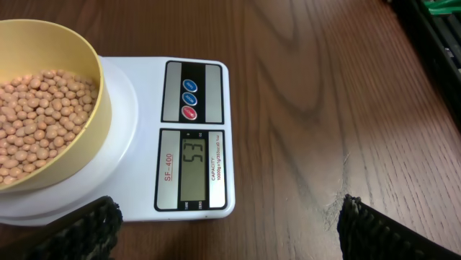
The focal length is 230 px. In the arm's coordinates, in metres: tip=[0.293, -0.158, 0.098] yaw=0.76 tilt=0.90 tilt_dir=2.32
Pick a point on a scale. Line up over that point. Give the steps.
Scale: pixel (160, 166)
Spot straight below the gripper: (228, 227)
Offset right in the image ≈ -0.055 m
Offset up in the image ≈ 0.044 m
Image right, in the arm's axes = (cos(yaw), sin(yaw)) = (cos(0.76), sin(0.76)) = (0.725, 0.689)
Image up, in the arm's axes = (-sin(yaw), cos(yaw)) = (-0.689, 0.725)
Move = offset right × image right + offset up × image up = -0.055 × (0.725, 0.689) + 0.044 × (-0.689, 0.725) = (-0.070, -0.006) m
Goal = tip + move = (0.293, -0.158) + (-0.070, -0.006) = (0.223, -0.164) m
Distance to move = √((-0.070)² + (-0.006)²) = 0.070 m
Lined up already (within 0.02 m)? 0.070 ≥ 0.02, so no
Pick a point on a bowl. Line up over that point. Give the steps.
Bowl: pixel (40, 45)
Spot straight below the gripper: (228, 227)
Offset right in the image ≈ -0.144 m
Offset up in the image ≈ 0.120 m
Image right, in the arm's axes = (cos(yaw), sin(yaw)) = (cos(0.76), sin(0.76)) = (0.725, 0.689)
Image up, in the arm's axes = (-sin(yaw), cos(yaw)) = (-0.689, 0.725)
Move = offset right × image right + offset up × image up = -0.144 × (0.725, 0.689) + 0.120 × (-0.689, 0.725) = (-0.187, -0.012) m
Goal = tip + move = (0.293, -0.158) + (-0.187, -0.012) = (0.106, -0.170) m
Distance to move = √((-0.187)² + (-0.012)²) = 0.187 m
Lined up already (within 0.02 m)? 0.187 ≥ 0.02, so no
